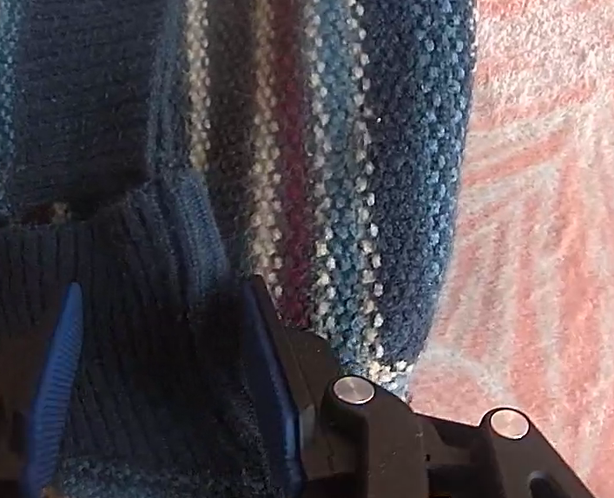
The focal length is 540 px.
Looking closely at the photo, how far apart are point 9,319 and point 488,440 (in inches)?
6.30

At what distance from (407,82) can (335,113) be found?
0.79 inches

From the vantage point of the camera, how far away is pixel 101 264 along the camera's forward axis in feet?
0.510

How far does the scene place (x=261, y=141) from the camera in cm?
14.1

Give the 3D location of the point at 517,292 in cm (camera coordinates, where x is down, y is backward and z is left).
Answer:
(1.4, -14.0, -5.9)

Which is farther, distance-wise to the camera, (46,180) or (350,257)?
(46,180)

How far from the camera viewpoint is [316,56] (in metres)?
0.135

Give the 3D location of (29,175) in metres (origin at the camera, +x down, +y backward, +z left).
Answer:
(-0.024, -0.169, 0.097)

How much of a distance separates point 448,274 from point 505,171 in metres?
0.032

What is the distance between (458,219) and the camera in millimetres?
146

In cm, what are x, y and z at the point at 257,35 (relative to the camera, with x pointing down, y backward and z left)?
(-6.1, -14.4, 1.3)

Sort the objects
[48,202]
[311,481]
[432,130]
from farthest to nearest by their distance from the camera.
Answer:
[48,202] > [432,130] > [311,481]

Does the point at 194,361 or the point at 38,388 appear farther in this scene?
the point at 194,361

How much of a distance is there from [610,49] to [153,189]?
0.470 ft

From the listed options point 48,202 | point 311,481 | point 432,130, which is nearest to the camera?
point 311,481

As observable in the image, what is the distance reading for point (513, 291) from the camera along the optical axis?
0.461ft

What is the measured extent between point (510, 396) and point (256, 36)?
12.6 cm

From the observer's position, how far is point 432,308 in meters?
0.133

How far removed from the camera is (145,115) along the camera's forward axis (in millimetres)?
155

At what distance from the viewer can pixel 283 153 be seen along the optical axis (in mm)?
138

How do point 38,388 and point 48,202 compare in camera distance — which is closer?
point 38,388

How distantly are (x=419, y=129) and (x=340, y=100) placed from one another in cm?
2.2

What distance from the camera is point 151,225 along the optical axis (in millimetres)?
147
